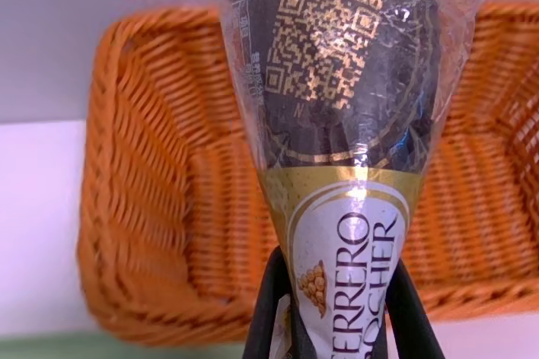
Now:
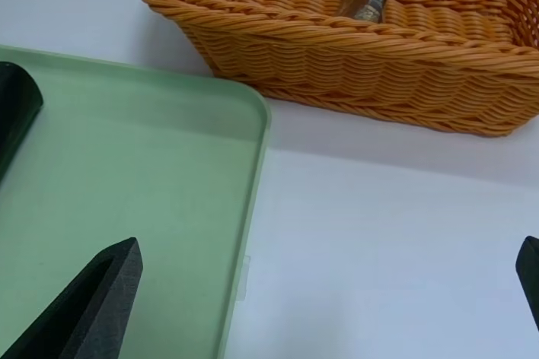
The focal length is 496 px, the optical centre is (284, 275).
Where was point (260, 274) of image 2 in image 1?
out of view
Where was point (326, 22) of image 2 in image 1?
hidden
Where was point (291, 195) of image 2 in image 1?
out of view
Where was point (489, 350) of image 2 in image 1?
out of view
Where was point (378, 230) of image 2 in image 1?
out of view
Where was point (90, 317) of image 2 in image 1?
on the gripper
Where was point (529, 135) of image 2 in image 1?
out of view
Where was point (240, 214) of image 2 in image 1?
out of view
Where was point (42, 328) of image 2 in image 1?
on the gripper
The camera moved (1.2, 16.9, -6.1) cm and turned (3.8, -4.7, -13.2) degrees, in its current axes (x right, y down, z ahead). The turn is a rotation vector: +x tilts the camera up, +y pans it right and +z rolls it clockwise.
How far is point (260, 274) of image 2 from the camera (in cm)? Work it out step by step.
Match in image 1: out of view, so can't triangulate
Depth by eye ≈ 29.2 cm
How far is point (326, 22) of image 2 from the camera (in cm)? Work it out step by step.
Match in image 1: hidden, so can't triangulate
Depth by eye ≈ 26.9 cm
